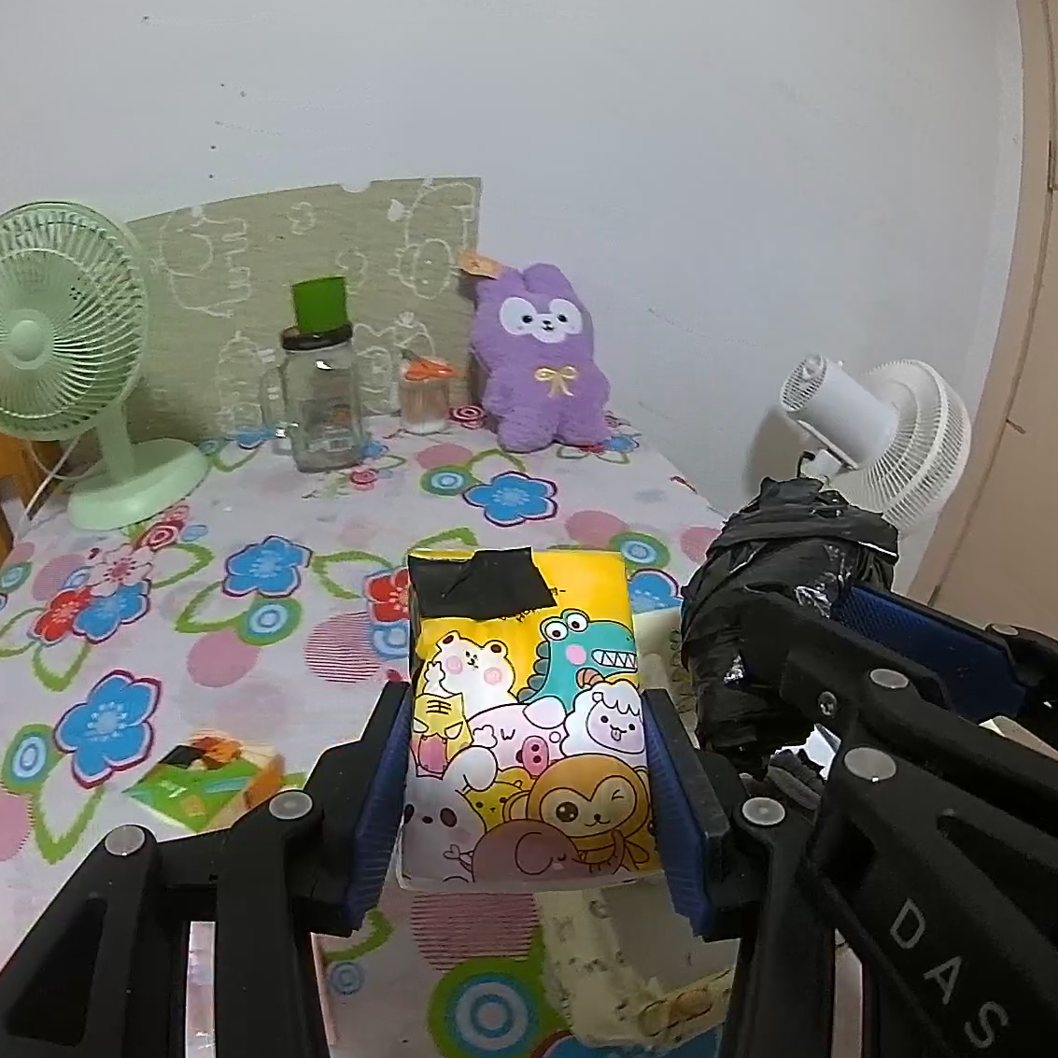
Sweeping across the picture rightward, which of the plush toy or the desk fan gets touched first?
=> the desk fan
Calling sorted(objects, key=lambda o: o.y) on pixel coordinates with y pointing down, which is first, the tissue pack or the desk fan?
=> the desk fan
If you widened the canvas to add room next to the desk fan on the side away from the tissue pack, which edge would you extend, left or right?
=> left
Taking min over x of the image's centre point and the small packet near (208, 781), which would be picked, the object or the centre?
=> the object
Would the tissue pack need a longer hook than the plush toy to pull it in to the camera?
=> no
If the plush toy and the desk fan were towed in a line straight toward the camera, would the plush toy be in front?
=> no
